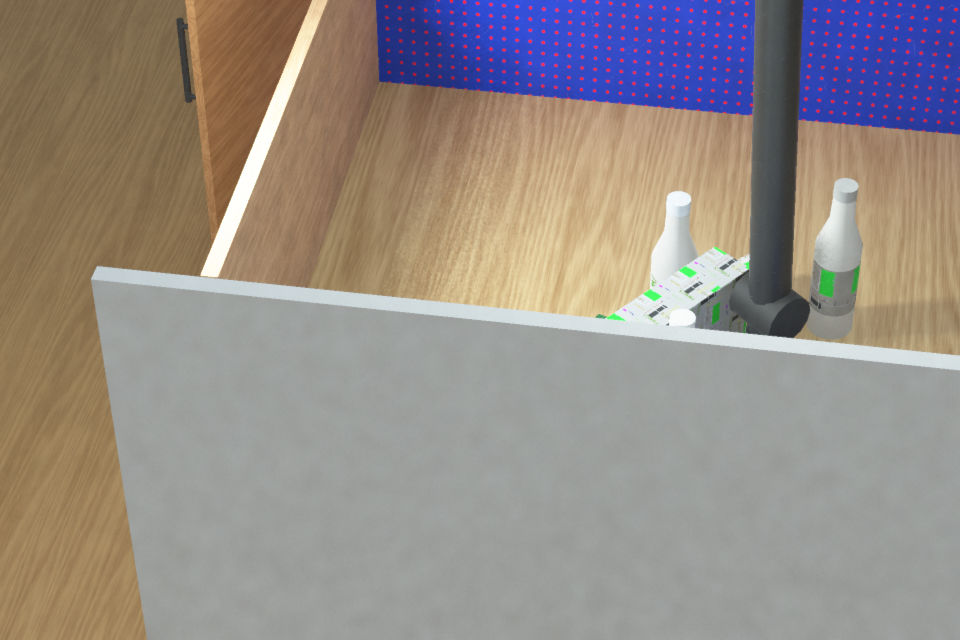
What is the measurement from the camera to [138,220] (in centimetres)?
418.9

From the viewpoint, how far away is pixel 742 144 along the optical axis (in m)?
3.294

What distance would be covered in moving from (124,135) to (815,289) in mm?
1863

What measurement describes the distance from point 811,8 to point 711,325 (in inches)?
25.34

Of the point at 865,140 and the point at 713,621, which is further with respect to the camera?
the point at 865,140

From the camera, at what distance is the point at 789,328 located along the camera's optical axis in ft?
8.929

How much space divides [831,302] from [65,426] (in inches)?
56.50

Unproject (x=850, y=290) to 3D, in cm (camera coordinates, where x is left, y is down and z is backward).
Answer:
(-47.7, -3.8, -292.2)

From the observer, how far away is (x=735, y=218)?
316.4cm

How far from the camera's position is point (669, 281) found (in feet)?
9.084

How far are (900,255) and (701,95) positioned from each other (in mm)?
421

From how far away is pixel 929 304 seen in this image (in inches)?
118.98

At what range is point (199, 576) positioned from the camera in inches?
95.19

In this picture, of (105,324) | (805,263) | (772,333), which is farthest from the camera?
(805,263)

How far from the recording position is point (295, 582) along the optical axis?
239.8cm

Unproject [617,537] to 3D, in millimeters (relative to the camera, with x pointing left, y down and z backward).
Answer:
(-138, 218, -2272)

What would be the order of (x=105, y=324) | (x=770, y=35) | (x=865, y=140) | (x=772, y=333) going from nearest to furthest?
(x=105, y=324) < (x=770, y=35) < (x=772, y=333) < (x=865, y=140)

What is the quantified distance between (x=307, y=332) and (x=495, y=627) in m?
0.428

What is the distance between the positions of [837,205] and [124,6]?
228.3 centimetres

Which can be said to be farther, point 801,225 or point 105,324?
point 801,225

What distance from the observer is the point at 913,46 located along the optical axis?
10.576 feet

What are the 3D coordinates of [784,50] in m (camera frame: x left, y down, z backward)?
(-0.328, -0.290, -2.443)
